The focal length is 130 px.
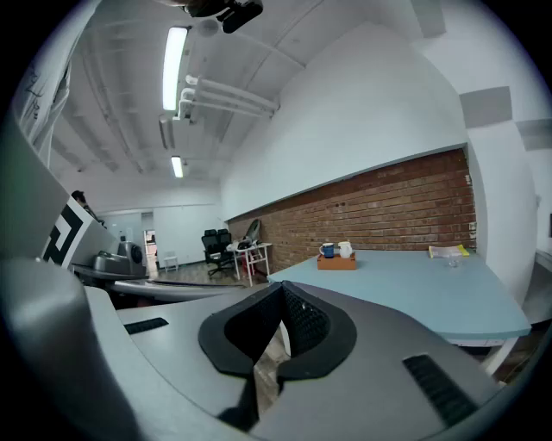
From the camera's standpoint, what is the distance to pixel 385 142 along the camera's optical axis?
691 mm

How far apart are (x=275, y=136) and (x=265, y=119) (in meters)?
0.575

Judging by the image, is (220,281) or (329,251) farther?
(220,281)

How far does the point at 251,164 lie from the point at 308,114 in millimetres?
1469

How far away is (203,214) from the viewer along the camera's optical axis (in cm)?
416.2

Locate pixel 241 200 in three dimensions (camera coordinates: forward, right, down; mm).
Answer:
(2907, -915, -442)

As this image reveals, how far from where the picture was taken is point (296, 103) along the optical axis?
130.8 centimetres

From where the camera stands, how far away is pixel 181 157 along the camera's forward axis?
8.891 ft

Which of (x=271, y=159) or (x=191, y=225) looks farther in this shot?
(x=191, y=225)

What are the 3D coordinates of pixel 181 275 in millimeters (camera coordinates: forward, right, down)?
(2937, -2747, 1547)

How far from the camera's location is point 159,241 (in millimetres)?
3316

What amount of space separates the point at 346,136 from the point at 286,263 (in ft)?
5.897

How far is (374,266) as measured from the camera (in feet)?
2.195

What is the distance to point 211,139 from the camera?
2.472 metres

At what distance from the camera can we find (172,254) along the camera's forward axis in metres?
3.530

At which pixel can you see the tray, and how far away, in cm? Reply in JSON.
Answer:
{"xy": [336, 264], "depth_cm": 75.6}

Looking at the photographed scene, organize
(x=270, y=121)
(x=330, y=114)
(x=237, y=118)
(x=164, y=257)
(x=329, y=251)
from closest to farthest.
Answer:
(x=329, y=251), (x=330, y=114), (x=270, y=121), (x=237, y=118), (x=164, y=257)

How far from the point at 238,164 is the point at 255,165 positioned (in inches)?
38.42
